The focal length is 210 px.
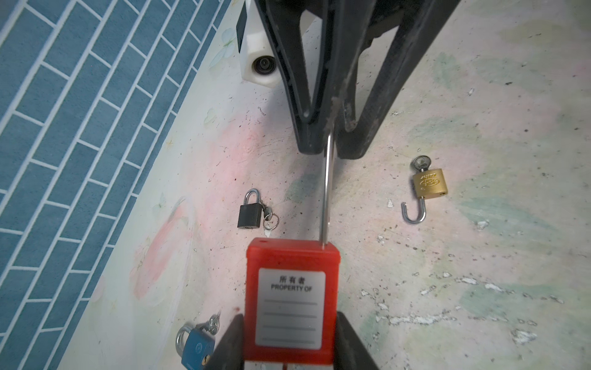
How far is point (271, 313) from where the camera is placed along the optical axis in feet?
0.268

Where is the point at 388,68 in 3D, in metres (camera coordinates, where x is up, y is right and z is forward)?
(0.054, 0.044, 0.089)

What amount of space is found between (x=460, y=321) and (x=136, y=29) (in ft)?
2.228

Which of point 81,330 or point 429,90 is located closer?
point 429,90

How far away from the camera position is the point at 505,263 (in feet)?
0.455

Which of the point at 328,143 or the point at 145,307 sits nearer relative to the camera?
the point at 328,143

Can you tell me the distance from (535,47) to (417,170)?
12.3 centimetres

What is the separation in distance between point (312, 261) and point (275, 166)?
20.9 centimetres

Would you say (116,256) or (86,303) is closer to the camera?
(116,256)

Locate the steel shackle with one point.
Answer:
(326,198)

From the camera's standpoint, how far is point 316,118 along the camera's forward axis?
8.8 cm

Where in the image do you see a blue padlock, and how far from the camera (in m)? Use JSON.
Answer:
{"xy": [194, 347], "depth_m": 0.240}

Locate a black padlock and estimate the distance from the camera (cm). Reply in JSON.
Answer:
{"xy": [249, 216], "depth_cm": 26.0}

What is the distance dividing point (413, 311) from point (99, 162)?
599 millimetres

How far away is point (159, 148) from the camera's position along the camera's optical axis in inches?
20.80

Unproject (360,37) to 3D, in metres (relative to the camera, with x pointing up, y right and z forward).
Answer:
(0.052, 0.025, 0.070)

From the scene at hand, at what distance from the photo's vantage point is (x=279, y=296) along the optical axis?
0.268ft

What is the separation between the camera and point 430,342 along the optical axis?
0.479ft

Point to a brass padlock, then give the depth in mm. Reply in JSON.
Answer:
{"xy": [429, 184], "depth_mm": 168}

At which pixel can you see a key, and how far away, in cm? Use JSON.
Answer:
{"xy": [420, 163], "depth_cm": 18.2}

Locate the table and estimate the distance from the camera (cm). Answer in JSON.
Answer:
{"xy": [479, 288], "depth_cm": 14.1}

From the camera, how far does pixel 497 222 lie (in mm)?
147

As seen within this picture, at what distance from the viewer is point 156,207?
1.393ft
